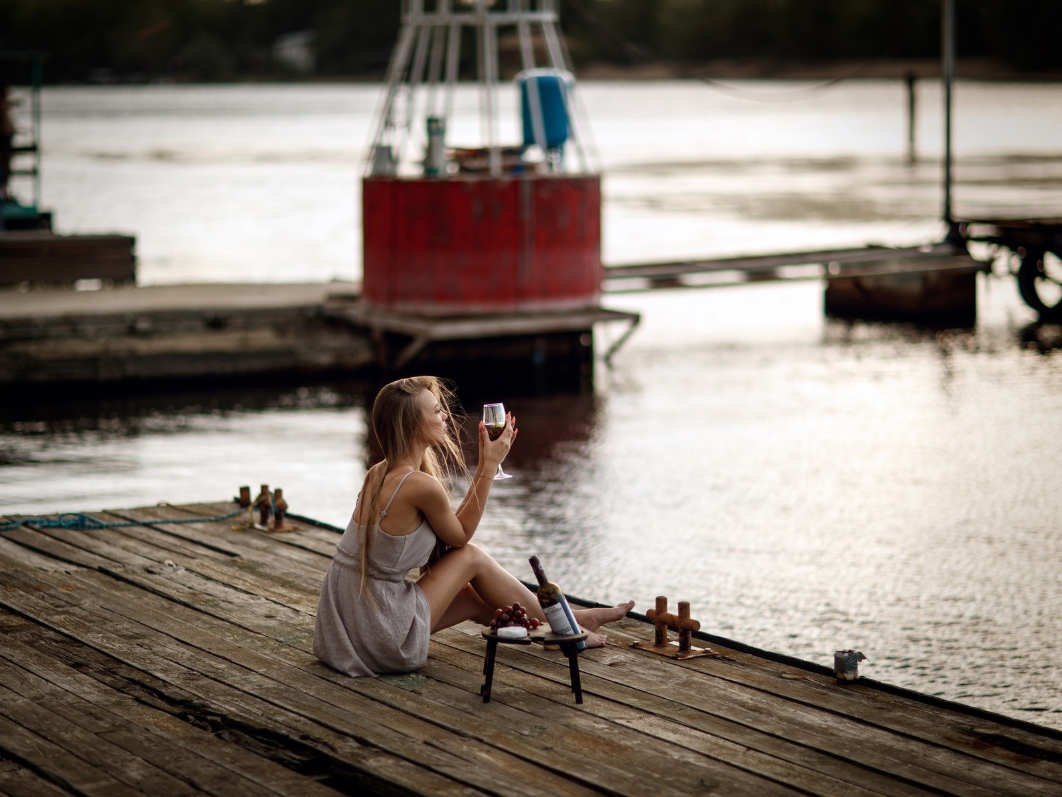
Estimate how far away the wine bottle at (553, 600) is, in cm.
550.0
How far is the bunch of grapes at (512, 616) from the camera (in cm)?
588.7
